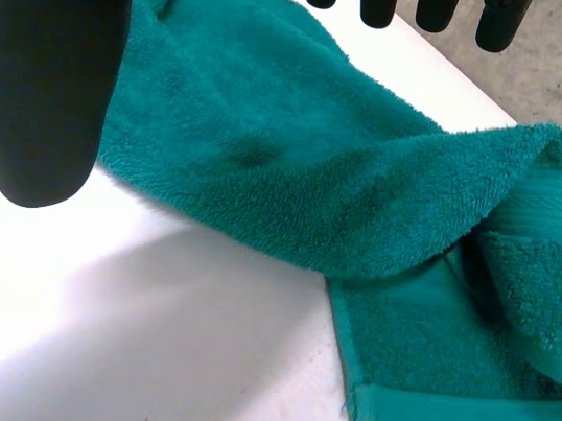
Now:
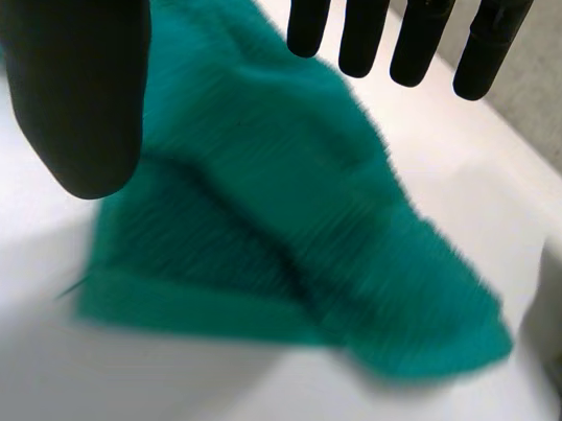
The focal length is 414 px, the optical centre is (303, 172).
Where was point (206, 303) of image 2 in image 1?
[423, 406]
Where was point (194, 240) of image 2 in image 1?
[401, 350]
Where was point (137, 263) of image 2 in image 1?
[375, 376]
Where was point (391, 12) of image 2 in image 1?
[465, 76]
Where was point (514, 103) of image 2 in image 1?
out of view
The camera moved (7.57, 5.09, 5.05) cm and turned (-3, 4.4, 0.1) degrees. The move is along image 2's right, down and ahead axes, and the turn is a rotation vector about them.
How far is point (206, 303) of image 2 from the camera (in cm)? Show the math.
Match in image 1: (423, 406)
Lens distortion: small
With the camera's turn undone = (423, 406) rotated by (3, -4.4, -0.1) degrees = (387, 374)
Parallax in x = 387 - 206 = 181 px
Pixels from centre = 387 - 303 = 84 px
Depth = (focal length * move right - pixels from centre * move ahead) / parallax = (414 * 7.57 - 84 * 5.05) / 181 = (3133.98 - 424.2) / 181 = 2709.78 / 181 = 15.0 cm
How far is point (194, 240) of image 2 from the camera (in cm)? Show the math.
Match in image 1: (401, 350)
Lens distortion: small
With the camera's turn undone = (401, 350) rotated by (3, -4.4, -0.1) degrees = (367, 322)
Parallax in x = 367 - 194 = 173 px
Pixels from centre = 367 - 303 = 64 px
Depth = (focal length * move right - pixels from centre * move ahead) / parallax = (414 * 7.57 - 64 * 5.05) / 173 = (3133.98 - 323.2) / 173 = 2810.78 / 173 = 16.2 cm
